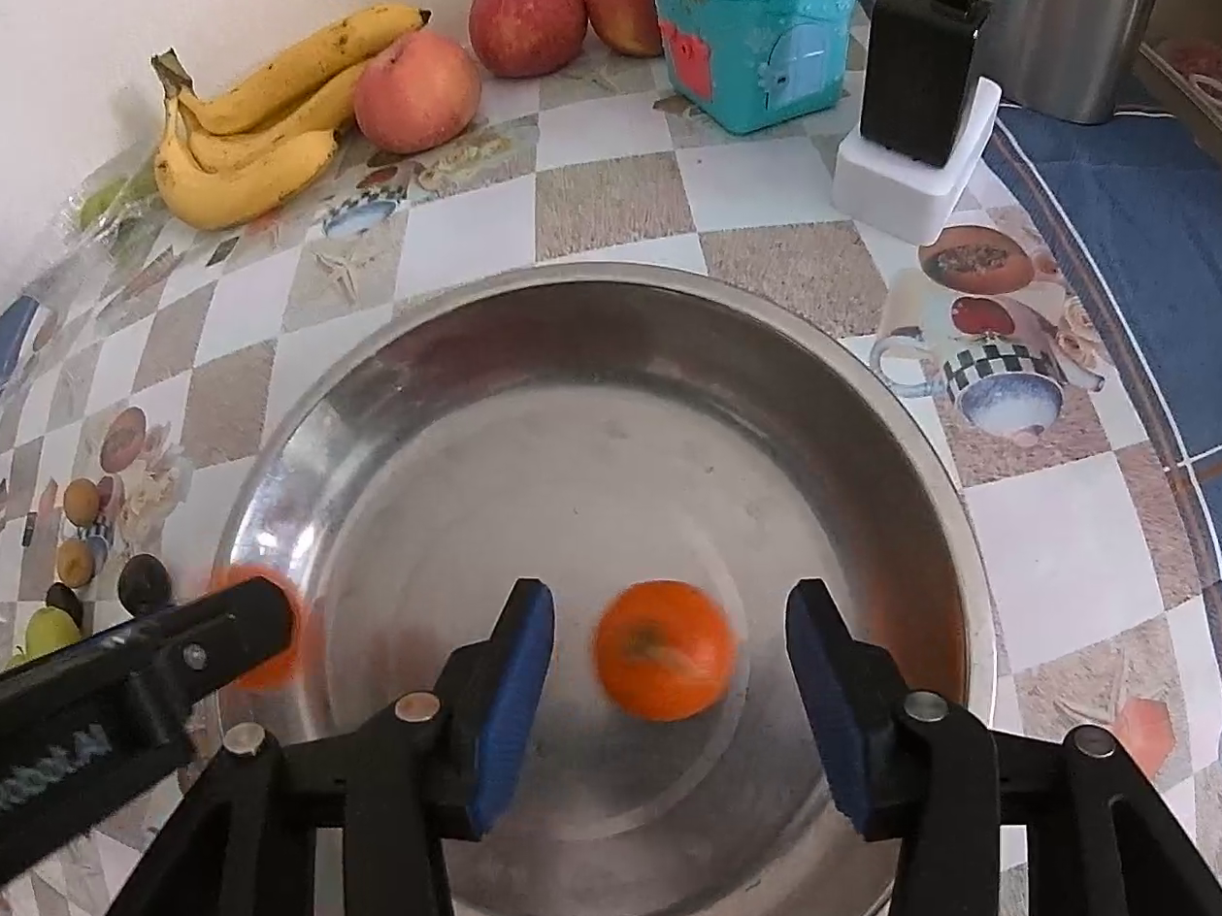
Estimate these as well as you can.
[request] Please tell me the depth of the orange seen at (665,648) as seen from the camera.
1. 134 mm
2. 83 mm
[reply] 1
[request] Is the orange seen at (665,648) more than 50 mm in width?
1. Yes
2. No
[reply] 2
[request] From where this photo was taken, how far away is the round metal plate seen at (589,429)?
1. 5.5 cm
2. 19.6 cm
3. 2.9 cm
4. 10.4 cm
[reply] 2
